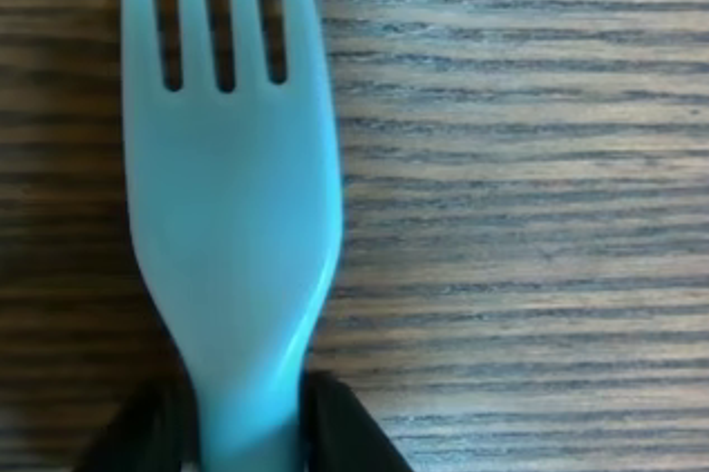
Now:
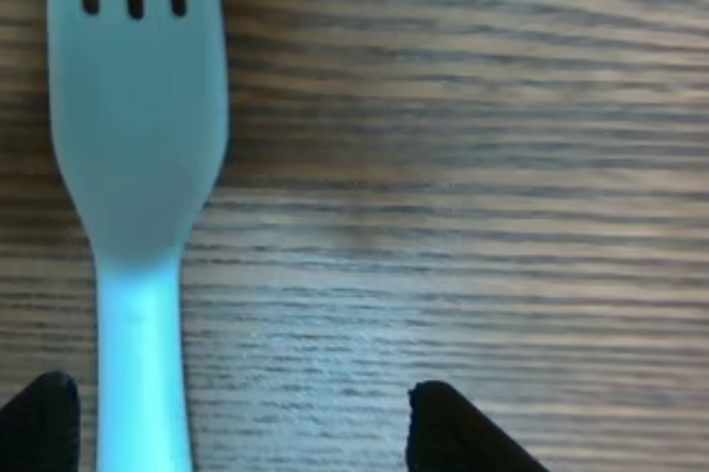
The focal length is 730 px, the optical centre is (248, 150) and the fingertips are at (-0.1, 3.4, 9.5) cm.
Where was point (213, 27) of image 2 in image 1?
[321, 91]
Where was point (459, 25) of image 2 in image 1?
[610, 92]
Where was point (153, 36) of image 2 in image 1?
[247, 109]
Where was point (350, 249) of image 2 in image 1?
[494, 364]
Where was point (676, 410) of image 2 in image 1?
out of view
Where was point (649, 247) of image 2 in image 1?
out of view
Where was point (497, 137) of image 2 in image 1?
[661, 219]
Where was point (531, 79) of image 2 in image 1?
[696, 148]
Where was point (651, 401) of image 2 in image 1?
out of view
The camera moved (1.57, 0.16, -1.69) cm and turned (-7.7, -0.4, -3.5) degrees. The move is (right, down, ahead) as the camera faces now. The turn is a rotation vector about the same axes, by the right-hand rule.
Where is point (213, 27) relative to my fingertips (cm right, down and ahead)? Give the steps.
In image 1: (321, 91)
Lens distortion: small
With the camera's turn undone = (321, 91) rotated by (7.7, 0.4, 3.5) degrees = (334, -5)
Disparity in x = 334 - 213 = 121 px
Pixels from centre = 334 - 248 = 86 px
Depth = (focal length * move right - pixels from centre * move ahead) / disparity = (730 * 1.57 - 86 * (-1.69)) / 121 = (1146.1 - (-145.34)) / 121 = 1291.44 / 121 = 10.7 cm
Right of the camera = (x - centre x) * depth / focal length = (213 - 248) * 10.7 / 730 = -0.5 cm
Down from the camera = (y - centre y) * depth / focal length = (27 - 150) * 10.7 / 730 = -1.8 cm
Offset = (right, down, depth) - fingertips = (-0.5, -1.8, 10.7) - (-0.1, 3.4, 9.5) = (-0.4, -5.2, 1.2) cm
Between the fingers? no
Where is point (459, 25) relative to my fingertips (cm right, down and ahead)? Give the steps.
In image 1: (610, 92)
Lens distortion: small
With the camera's turn undone = (610, 92) rotated by (7.7, 0.4, 3.5) degrees = (629, 14)
Disparity in x = 629 - 459 = 170 px
Pixels from centre = 629 - 248 = 381 px
Depth = (focal length * move right - pixels from centre * move ahead) / disparity = (730 * 1.57 - 381 * (-1.69)) / 170 = (1146.1 - (-643.89)) / 170 = 1789.99 / 170 = 10.5 cm
Right of the camera = (x - centre x) * depth / focal length = (459 - 248) * 10.5 / 730 = 3.0 cm
Down from the camera = (y - centre y) * depth / focal length = (25 - 150) * 10.5 / 730 = -1.8 cm
Offset = (right, down, depth) - fingertips = (3.0, -1.8, 10.5) - (-0.1, 3.4, 9.5) = (3.1, -5.2, 1.0) cm
Between the fingers? no
